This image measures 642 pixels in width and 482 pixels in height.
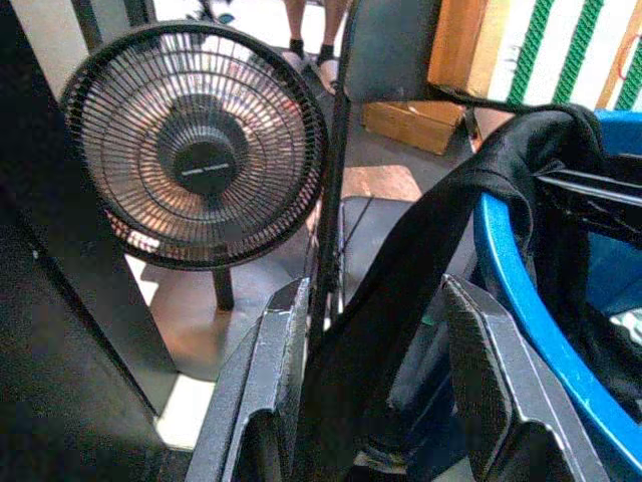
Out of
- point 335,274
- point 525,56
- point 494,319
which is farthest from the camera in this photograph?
point 335,274

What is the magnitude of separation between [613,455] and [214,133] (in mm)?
462

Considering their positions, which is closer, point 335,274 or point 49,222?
point 49,222

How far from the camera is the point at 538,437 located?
6.5 centimetres

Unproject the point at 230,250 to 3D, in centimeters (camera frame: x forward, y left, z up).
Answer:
(58.3, 13.4, -1.5)

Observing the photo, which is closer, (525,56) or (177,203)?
(525,56)

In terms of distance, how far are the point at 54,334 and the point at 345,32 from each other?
0.39m

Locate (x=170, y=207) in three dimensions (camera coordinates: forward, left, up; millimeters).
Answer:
(522, 198, 42)

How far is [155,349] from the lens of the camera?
64.1cm

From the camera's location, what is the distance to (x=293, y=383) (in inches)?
3.28

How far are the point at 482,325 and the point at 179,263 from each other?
53.6 cm

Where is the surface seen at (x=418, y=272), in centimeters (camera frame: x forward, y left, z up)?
(24.7, -5.7, -2.0)

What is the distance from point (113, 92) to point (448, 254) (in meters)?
0.40

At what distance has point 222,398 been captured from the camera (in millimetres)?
73

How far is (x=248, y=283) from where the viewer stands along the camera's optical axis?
35.23 inches

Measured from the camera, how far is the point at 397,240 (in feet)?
0.88

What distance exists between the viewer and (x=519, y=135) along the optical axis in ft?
0.73

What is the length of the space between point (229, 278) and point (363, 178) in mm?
517

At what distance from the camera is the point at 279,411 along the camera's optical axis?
2.78 inches

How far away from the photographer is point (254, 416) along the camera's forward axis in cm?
6.8

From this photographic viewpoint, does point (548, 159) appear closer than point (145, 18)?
Yes

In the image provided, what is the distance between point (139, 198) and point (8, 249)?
22.4 centimetres

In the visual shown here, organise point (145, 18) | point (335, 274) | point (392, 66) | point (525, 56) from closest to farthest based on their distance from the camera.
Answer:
point (525, 56), point (392, 66), point (335, 274), point (145, 18)
